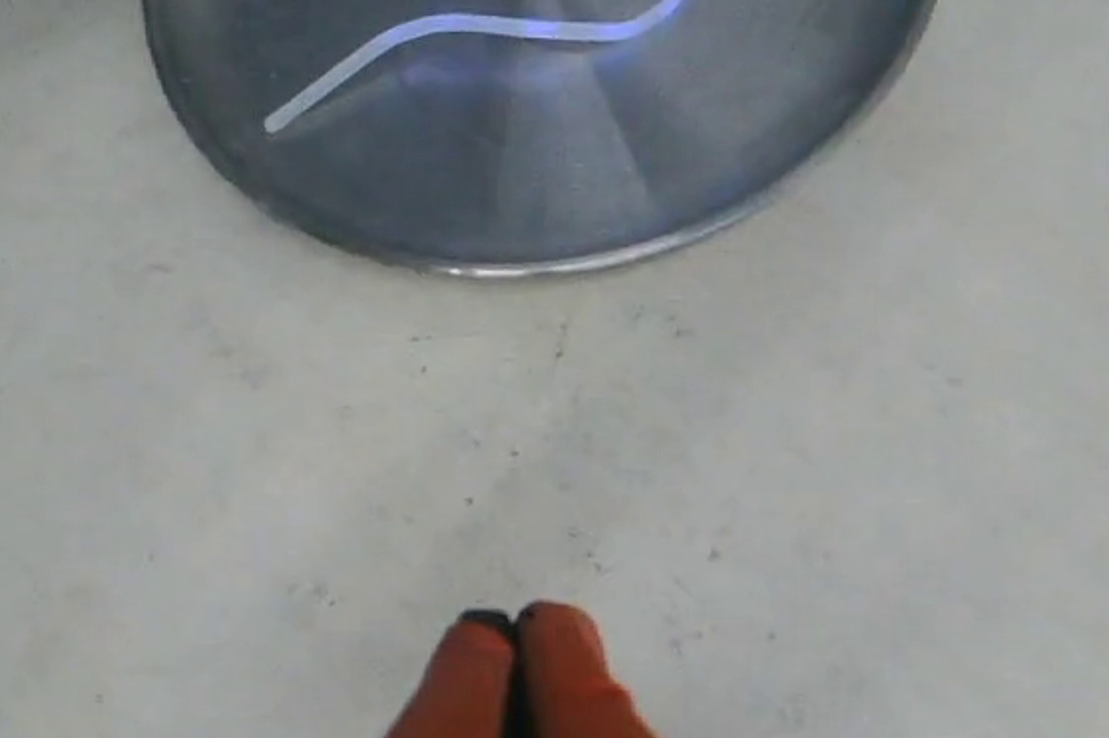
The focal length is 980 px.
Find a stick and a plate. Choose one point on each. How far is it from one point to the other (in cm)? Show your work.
Stick: pixel (484, 26), depth ~ 33.4 cm
Plate: pixel (544, 185), depth ~ 31.0 cm
Difference in the image plane ~ 6.2 cm
Depth difference = 33.4 - 31.0 = 2.4 cm
Straight-line distance = sqrt(difference in the image plane**2 + depth difference**2) = sqrt(6.2**2 + 2.4**2) = 6.6 cm
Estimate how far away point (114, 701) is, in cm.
27.8
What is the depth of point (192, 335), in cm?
31.3
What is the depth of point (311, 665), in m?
0.274
